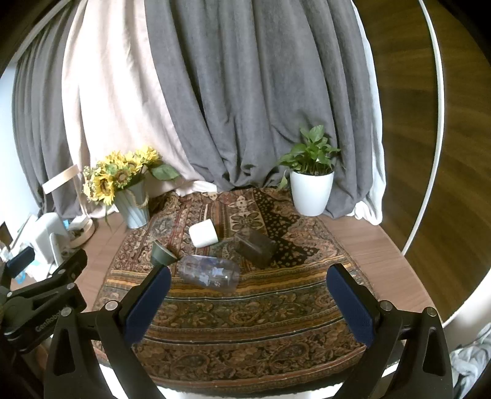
How wide is the white cup at (202, 233), for grasping purposes in metres? A rough figure will do. Just the number.
0.07

How far back from the lens is the patterned rug at (278, 333) in metres? A rough figure will do. Just the number.
0.28

Distance of the white plant pot at (311, 191) relative to the white cup at (202, 233) in metres? A rough figure will do. Just the number.
0.33

